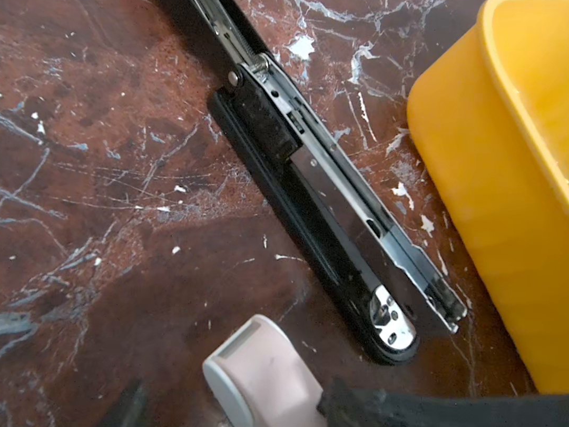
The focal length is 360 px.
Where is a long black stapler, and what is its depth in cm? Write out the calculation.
Position in the image: (394, 298)
Opposite edges: (225, 134), (295, 85)
Span in the image = √((295 − 225)² + (134 − 85)²) = 85 px
Actual span ≈ 3.9 cm
Distance from the camera = focal length × actual span / span in the image = 360 × 3.9 / 85 = 16.5 cm
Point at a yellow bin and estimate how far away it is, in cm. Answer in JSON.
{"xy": [559, 204], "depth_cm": 15.4}
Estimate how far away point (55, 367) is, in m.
0.122
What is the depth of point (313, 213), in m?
0.169
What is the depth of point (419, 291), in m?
0.145
